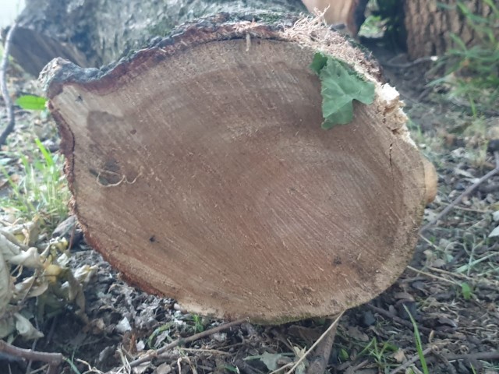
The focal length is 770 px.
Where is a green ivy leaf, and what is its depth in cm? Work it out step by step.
Position in the image: (340, 89)
Edges: (326, 54), (351, 121)
Size in the image = √((351 − 326)² + (121 − 54)²) = 72 px
True size ≈ 6.6 cm
Distance = focal length × true size / size in the image = 770 × 6.6 / 72 = 70.6 cm
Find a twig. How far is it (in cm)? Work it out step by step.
Position in the image: (184, 340)
Edges: (129, 363), (245, 318)
Size in the image = √((245 − 129)² + (363 − 318)²) = 124 px
True size ≈ 13.5 cm
Distance = focal length × true size / size in the image = 770 × 13.5 / 124 = 83.8 cm
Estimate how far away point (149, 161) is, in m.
0.754
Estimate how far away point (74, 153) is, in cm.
74.7
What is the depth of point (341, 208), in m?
0.773
